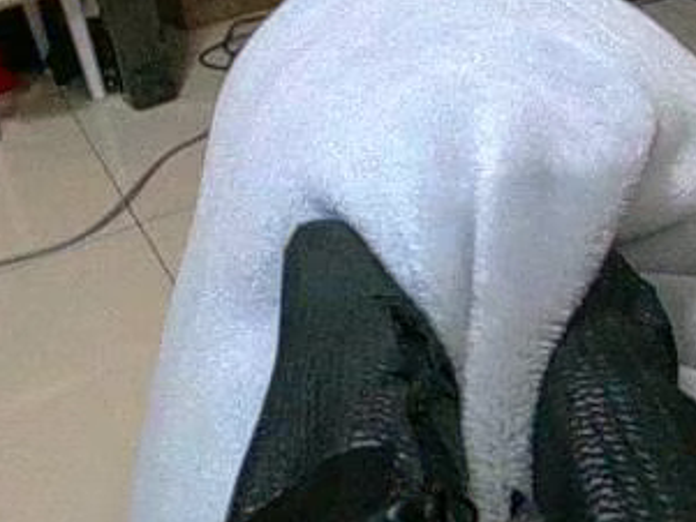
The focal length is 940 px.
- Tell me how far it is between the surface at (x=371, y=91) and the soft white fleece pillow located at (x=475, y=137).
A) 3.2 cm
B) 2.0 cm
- B) 2.0 cm
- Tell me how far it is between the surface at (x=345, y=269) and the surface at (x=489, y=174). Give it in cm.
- 1.4 cm
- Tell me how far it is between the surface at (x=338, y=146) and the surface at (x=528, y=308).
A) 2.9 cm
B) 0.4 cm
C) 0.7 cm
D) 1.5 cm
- A) 2.9 cm
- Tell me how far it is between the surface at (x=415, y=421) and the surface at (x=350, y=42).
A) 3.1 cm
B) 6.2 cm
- B) 6.2 cm
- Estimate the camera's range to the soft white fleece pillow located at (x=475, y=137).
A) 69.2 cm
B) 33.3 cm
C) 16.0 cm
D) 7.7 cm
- D) 7.7 cm
